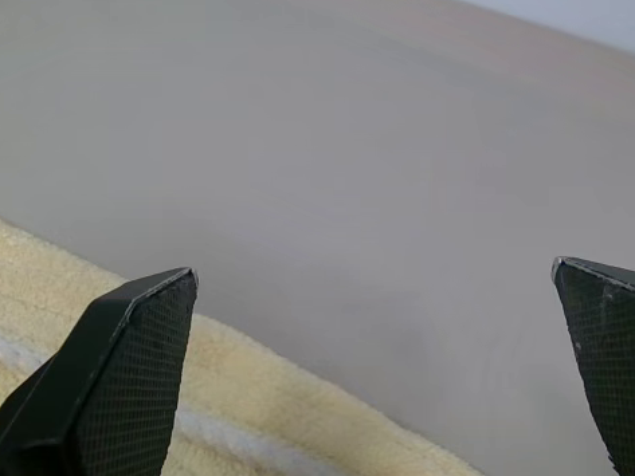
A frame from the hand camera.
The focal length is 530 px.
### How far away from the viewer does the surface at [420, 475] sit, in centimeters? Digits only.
15

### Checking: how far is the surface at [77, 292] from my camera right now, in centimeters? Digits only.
19

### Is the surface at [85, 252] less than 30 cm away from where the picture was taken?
Yes.

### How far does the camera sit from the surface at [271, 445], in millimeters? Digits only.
153

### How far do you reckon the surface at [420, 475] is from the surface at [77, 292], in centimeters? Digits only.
13

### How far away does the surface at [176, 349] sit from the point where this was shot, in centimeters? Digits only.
9

